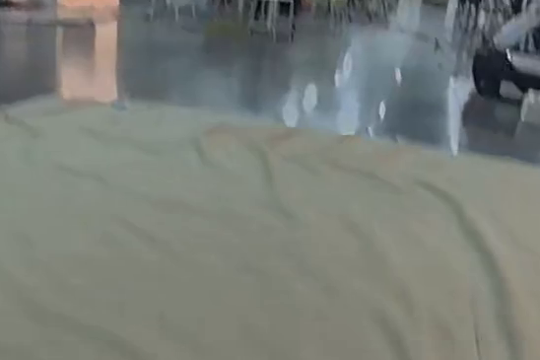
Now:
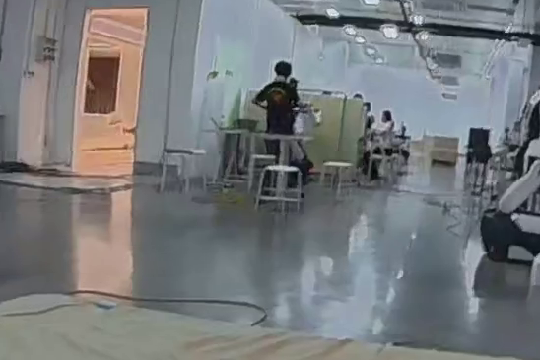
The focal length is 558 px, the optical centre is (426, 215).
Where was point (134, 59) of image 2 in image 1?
out of view
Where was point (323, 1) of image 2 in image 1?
out of view
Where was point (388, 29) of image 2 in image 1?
out of view
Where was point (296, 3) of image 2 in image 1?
out of view
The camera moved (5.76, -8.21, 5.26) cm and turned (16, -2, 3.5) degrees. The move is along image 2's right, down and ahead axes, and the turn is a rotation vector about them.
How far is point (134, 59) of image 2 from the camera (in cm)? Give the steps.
Same point in image 1: out of view, so can't triangulate
Depth ≈ 657.7 cm
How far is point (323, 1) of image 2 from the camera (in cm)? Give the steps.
Same point in image 1: out of view, so can't triangulate
Depth ≈ 740.4 cm
